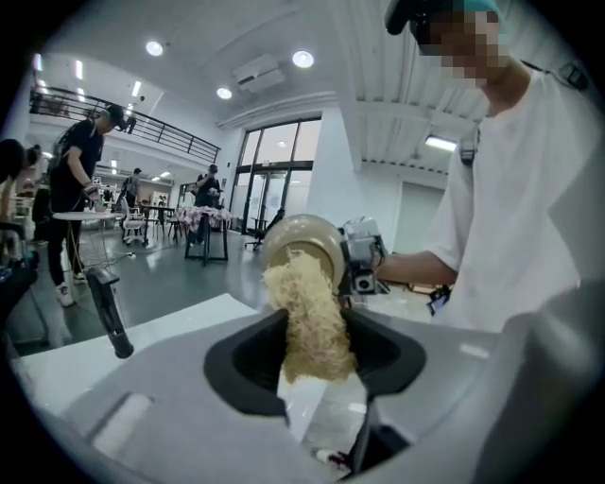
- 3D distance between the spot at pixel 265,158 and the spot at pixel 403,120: 4.72 m
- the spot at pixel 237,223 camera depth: 5.41 m
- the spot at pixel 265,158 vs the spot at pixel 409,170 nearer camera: The spot at pixel 409,170
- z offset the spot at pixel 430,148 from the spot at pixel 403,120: 0.46 m
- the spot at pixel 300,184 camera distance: 4.43 m
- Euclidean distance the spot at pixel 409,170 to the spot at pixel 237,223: 6.13 m
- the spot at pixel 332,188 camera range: 3.70 m
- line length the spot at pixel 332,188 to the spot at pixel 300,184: 1.24 m
